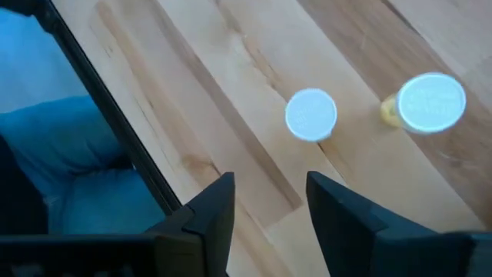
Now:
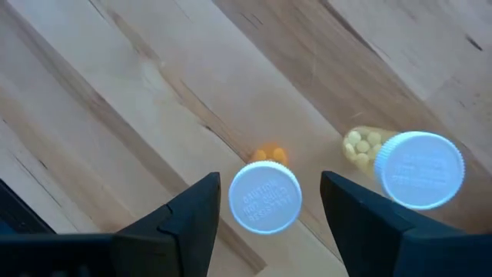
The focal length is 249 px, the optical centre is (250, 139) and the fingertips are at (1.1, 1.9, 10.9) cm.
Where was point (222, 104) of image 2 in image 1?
[286, 68]
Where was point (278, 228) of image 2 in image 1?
[316, 137]
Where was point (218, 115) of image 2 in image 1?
[282, 76]
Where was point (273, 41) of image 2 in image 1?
[332, 22]
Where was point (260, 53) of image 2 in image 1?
[321, 31]
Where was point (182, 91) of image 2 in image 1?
[257, 57]
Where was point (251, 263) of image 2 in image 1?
[290, 200]
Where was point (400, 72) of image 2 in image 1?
[439, 51]
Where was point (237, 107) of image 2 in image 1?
[298, 71]
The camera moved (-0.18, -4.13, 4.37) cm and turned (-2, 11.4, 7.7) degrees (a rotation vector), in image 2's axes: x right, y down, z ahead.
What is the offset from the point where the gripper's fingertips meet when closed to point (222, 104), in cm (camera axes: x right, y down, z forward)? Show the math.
Same point in image 1: (286, 68)
Lens distortion: small
With the camera's turn undone = (286, 68) rotated by (2, -11.4, -7.7) degrees = (226, 58)
Parallax in y = 58 - 104 = -46 px
Pixels from centre = 58 - 139 = -81 px
Depth = (focal length · move down - pixels from centre · move ahead) / parallax = (249 · (-4.13) - (-81) · 4.37) / (-46) = (-1028.37 - (-353.97)) / (-46) = -674.4 / (-46) = 14.7 cm
Right of the camera = (x - centre x) · depth / focal length = (222 - 250) · 14.7 / 249 = -1.7 cm
Down from the camera = (y - centre y) · depth / focal length = (104 - 139) · 14.7 / 249 = -2.1 cm
Offset = (right, down, depth) - fingertips = (-1.7, -2.1, 14.7) - (1.1, 1.9, 10.9) = (-2.8, -4.0, 3.8) cm
Would the fingertips close on that exact spot? no
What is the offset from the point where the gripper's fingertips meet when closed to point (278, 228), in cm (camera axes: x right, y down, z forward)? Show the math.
Same point in image 1: (316, 137)
Lens distortion: small
With the camera's turn undone = (316, 137) rotated by (2, -11.4, -7.7) degrees = (264, 123)
Parallax in y = 123 - 228 = -105 px
Pixels from centre = 123 - 139 = -16 px
Depth = (focal length · move down - pixels from centre · move ahead) / parallax = (249 · (-4.13) - (-16) · 4.37) / (-105) = (-1028.37 - (-69.92)) / (-105) = -958.45 / (-105) = 9.1 cm
Right of the camera = (x - centre x) · depth / focal length = (278 - 250) · 9.1 / 249 = 1.0 cm
Down from the camera = (y - centre y) · depth / focal length = (228 - 139) · 9.1 / 249 = 3.3 cm
Offset = (right, down, depth) - fingertips = (1.0, 3.3, 9.1) - (1.1, 1.9, 10.9) = (-0.1, 1.4, -1.8) cm
Would the fingertips close on that exact spot? yes
